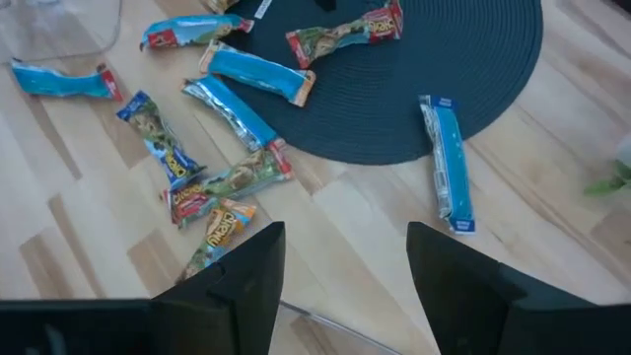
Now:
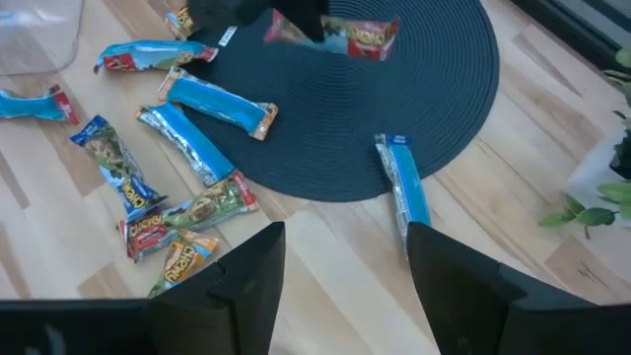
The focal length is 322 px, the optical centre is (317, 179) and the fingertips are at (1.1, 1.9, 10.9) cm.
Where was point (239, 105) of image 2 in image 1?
[278, 72]
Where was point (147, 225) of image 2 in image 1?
[189, 193]
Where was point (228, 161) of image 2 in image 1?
[270, 127]
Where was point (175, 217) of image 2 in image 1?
[215, 185]
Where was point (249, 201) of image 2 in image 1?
[285, 170]
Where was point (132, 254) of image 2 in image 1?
[176, 221]
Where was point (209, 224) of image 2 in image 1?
[247, 192]
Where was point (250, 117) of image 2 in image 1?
[290, 85]
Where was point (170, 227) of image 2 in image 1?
[210, 195]
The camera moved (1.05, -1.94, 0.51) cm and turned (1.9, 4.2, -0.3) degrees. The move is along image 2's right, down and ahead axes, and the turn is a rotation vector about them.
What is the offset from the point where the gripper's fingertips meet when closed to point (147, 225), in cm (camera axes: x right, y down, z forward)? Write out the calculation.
In image 1: (189, 193)
Lens distortion: small
With the camera's turn undone = (189, 193) rotated by (-1.9, -4.2, 0.3) degrees = (160, 204)
Parallax in y = 204 - 225 = -21 px
Pixels from centre = 204 - 179 = 25 px
Depth = (focal length × move down - pixels from centre × move ahead) / parallax = (322 × (-1.94) - 25 × 0.51) / (-21) = (-624.68 - 12.75) / (-21) = -637.43 / (-21) = 30.4 cm
Right of the camera ≈ -16.2 cm
Down from the camera ≈ 4.3 cm
Offset = (right, down, depth) - fingertips = (-16.2, 4.3, 30.4) - (1.1, 1.9, 10.9) = (-17.3, 2.4, 19.5) cm
Is that point where the fingertips would close? no
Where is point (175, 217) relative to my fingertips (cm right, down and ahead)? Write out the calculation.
In image 1: (215, 185)
Lens distortion: small
With the camera's turn undone = (215, 185) rotated by (-1.9, -4.2, 0.3) degrees = (188, 195)
Parallax in y = 195 - 217 = -22 px
Pixels from centre = 195 - 179 = 16 px
Depth = (focal length × move down - pixels from centre × move ahead) / parallax = (322 × (-1.94) - 16 × 0.51) / (-22) = (-624.68 - 8.16) / (-22) = -632.84 / (-22) = 28.8 cm
Right of the camera = (x - centre x) × depth / focal length = (175 - 317) × 28.8 / 322 = -12.7 cm
Down from the camera = (y - centre y) × depth / focal length = (217 - 179) × 28.8 / 322 = 3.4 cm
Offset = (right, down, depth) - fingertips = (-12.7, 3.4, 28.8) - (1.1, 1.9, 10.9) = (-13.8, 1.5, 17.9) cm
Is that point where the fingertips would close? no
